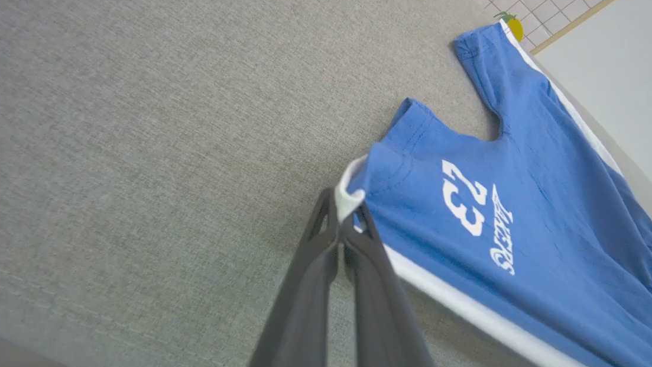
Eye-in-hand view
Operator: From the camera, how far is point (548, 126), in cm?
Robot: 29.4 centimetres
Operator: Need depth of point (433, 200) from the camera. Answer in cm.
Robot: 13.8 centimetres
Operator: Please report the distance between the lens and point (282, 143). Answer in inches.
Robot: 6.5 inches
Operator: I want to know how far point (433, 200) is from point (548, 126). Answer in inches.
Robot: 9.8 inches
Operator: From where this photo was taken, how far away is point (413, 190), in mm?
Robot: 135 millimetres
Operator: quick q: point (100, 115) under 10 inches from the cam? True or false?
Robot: true
